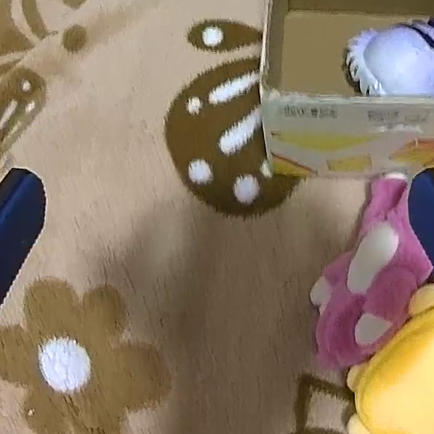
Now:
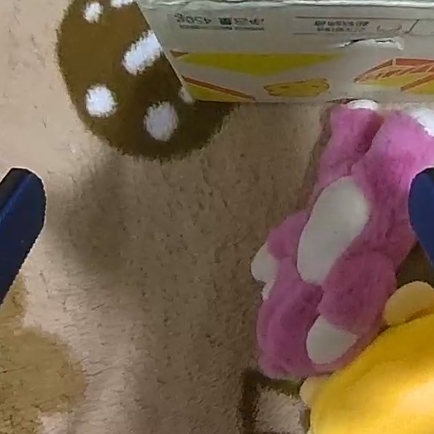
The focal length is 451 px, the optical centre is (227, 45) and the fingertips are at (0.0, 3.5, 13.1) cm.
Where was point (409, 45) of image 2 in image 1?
[425, 129]
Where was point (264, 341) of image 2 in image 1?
[321, 340]
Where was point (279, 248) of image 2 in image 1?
[333, 276]
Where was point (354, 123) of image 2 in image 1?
[388, 188]
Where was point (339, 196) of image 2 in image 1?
[378, 233]
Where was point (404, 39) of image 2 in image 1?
[422, 124]
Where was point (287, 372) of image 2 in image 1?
[337, 361]
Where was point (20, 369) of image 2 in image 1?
[112, 374]
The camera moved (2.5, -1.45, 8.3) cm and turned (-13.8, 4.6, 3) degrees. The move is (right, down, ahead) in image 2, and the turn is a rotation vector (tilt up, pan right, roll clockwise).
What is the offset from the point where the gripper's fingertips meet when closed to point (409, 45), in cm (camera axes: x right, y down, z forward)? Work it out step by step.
In image 1: (425, 129)
Lens distortion: too large to triangulate
Estimated depth ~ 14.2 cm
Right of the camera ~ 6.1 cm
Down from the camera ~ 0.0 cm
From the fingertips = (right, down, depth) - fingertips = (6.1, 0.0, 14.2) - (0.0, 3.5, 13.1) = (6.1, -3.5, 1.1) cm
Between the fingers? no
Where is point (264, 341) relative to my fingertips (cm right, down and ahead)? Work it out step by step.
In image 1: (321, 340)
Lens distortion: too large to triangulate
Estimated depth ~ 14.7 cm
Right of the camera ~ 1.4 cm
Down from the camera ~ 11.5 cm
From the fingertips = (right, down, depth) - fingertips = (1.4, 11.5, 14.7) - (0.0, 3.5, 13.1) = (1.4, 8.0, 1.6) cm
Between the fingers? no
